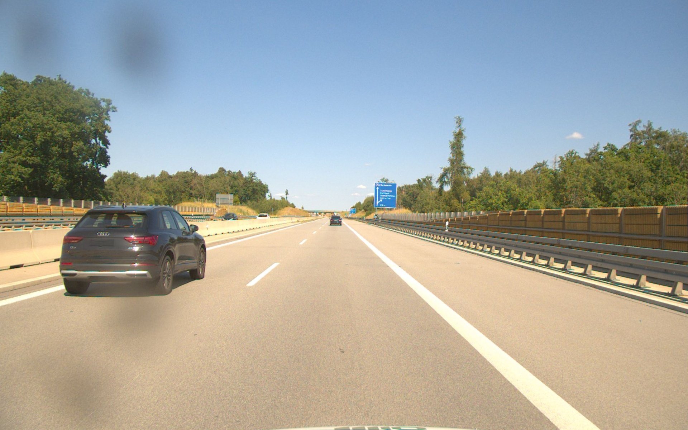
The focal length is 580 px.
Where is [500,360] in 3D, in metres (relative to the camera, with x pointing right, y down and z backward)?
(1.60, 1.50, -6.14)

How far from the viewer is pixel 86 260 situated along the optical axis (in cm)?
769

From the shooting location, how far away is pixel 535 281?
541 inches

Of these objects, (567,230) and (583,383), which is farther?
(567,230)

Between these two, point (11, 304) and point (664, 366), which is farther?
point (11, 304)

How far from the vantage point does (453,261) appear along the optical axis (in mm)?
19555

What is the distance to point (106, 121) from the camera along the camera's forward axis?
58.6 meters

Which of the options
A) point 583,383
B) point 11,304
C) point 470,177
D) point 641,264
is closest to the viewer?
point 583,383

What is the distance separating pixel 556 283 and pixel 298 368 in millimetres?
9278

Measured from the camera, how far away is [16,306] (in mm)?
8393

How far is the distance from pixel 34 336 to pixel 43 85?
65.4m

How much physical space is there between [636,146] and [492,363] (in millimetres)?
73748

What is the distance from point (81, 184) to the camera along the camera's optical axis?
66.3 meters

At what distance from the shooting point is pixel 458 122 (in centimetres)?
6607

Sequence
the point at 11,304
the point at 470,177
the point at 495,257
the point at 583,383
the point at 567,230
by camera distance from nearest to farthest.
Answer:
1. the point at 583,383
2. the point at 11,304
3. the point at 567,230
4. the point at 495,257
5. the point at 470,177

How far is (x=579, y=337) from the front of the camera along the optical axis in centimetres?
733

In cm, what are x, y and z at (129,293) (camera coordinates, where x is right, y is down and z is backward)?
(-327, 116, -859)

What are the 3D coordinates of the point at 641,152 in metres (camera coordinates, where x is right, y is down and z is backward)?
(35.68, -6.90, -70.63)

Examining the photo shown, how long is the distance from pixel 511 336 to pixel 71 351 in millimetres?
5230

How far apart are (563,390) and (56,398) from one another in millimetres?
4293

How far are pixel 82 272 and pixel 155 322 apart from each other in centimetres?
114

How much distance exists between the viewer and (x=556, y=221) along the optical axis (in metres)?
20.6

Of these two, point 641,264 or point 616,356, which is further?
point 641,264
